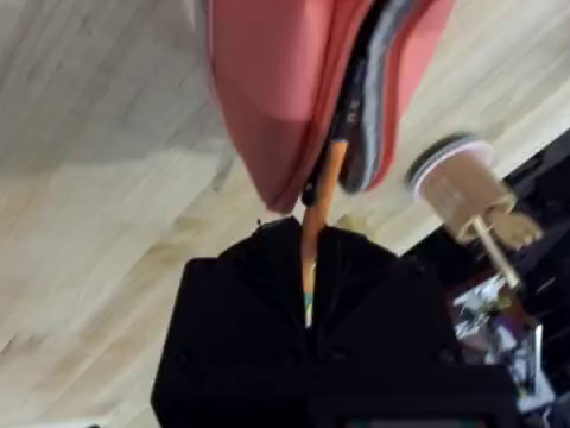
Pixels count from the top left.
range to the orange pen seen at (318, 214): 19.4 centimetres.
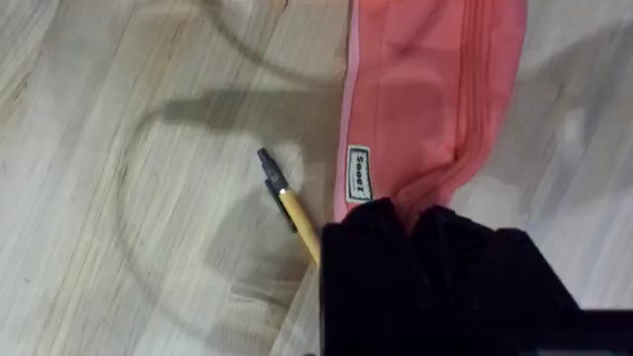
range to the bag seen at (425, 90): 20.4 centimetres.
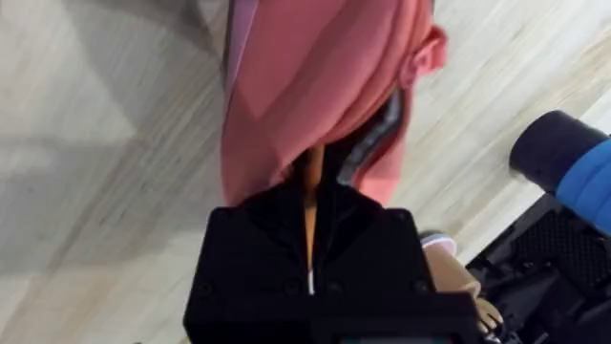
range to the orange pen seen at (312, 182): 18.4 centimetres.
